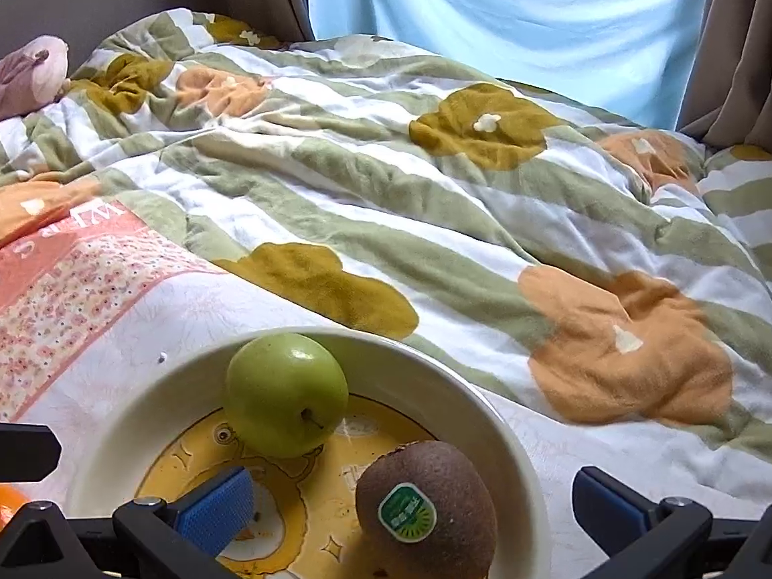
When handing tools across in bottom-to-top image order, which of the green apple or the pink soft toy passes over last?
[a] the pink soft toy
[b] the green apple
a
Held up as a printed transparency and seen from its reverse side, which side of the green apple would the brown kiwi be on, right or left?
[a] right
[b] left
b
To set a sponge in the opposite half of the image from the pink soft toy, should the robot put it in the right or left half?
[a] right
[b] left
a
Taking x as the pixel column, increasing rightward, which object would argmax over x return: the pink soft toy or the green apple?
[a] the green apple
[b] the pink soft toy
a
If a depth image from this camera shows near things brighter, would the pink soft toy appear darker than the green apple?
[a] yes
[b] no
a
Does the pink soft toy miss out on being the more distant of it and the green apple from the lens?
[a] yes
[b] no
b
